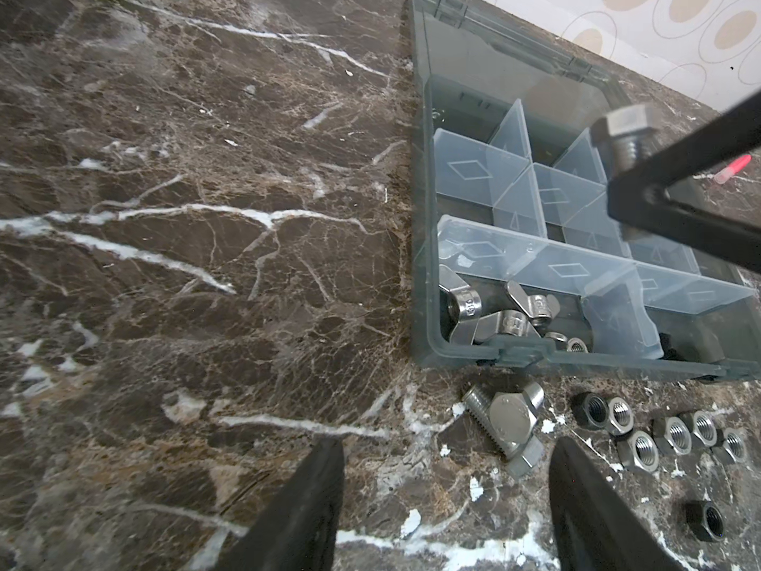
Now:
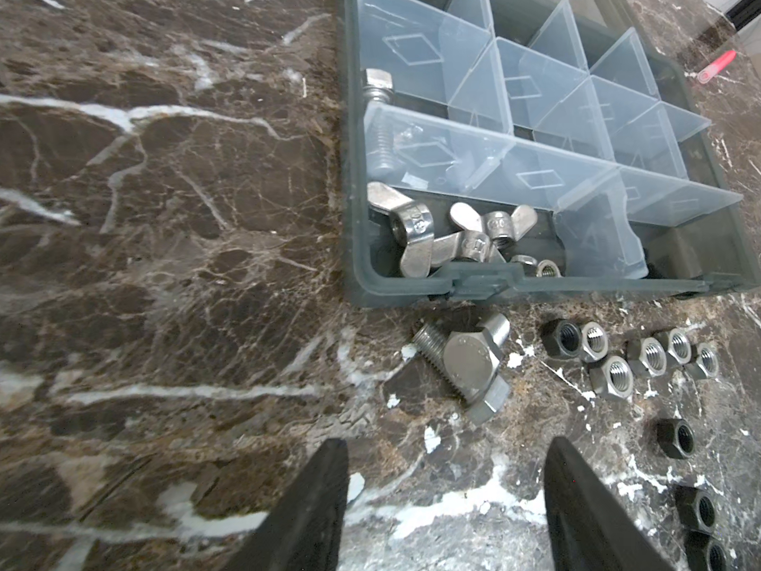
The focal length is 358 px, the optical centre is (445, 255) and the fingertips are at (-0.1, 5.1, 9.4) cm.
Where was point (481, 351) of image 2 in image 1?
[521, 409]
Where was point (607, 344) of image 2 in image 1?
[633, 420]
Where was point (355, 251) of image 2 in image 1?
[428, 321]
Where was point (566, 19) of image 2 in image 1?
[588, 144]
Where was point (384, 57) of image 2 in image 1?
[447, 174]
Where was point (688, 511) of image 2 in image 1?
out of view
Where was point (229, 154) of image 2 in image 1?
[333, 245]
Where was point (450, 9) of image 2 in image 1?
[497, 137]
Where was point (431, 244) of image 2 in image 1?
[477, 321]
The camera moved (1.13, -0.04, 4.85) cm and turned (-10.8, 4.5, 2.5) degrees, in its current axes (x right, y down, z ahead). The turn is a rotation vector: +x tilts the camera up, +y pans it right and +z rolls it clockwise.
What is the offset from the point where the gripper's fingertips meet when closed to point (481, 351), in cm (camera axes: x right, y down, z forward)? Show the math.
Match in image 1: (521, 409)
Lens distortion: small, but non-square pixels can throw off triangulation
Depth by eye ~ 15.1 cm
Right of the camera ~ 1.5 cm
Down from the camera ~ 3.8 cm
Offset = (right, down, depth) - fingertips = (1.5, 3.8, 15.1) - (-0.1, 5.1, 9.4) = (1.6, -1.3, 5.7) cm
Would closing now pinch that exact spot? no
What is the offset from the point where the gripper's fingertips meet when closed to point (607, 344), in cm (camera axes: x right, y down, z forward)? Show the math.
Match in image 1: (633, 420)
Lens distortion: small, but non-square pixels can throw off triangulation
Depth by eye ~ 22.4 cm
Right of the camera ~ 10.1 cm
Down from the camera ~ 5.2 cm
Offset = (right, down, depth) - fingertips = (10.1, 5.2, 22.4) - (-0.1, 5.1, 9.4) = (10.2, 0.1, 13.0) cm
Would closing now pinch that exact spot? no
